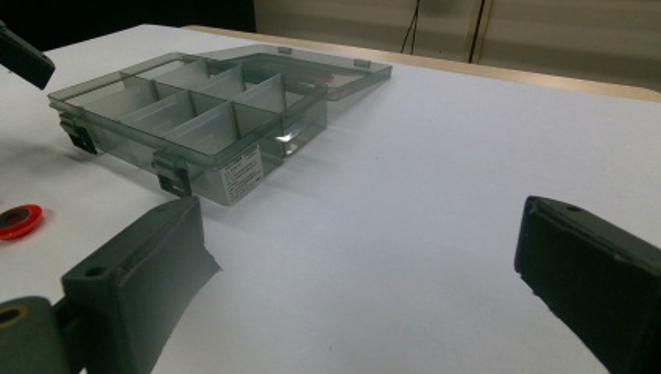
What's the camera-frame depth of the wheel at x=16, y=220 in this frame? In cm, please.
I'd say 20.6 centimetres.
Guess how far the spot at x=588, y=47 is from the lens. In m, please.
The depth is 1.208 metres.
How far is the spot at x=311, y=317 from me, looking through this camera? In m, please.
Estimated at 0.159 metres.
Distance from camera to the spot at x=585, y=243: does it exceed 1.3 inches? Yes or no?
yes
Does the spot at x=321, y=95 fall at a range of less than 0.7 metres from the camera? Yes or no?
yes
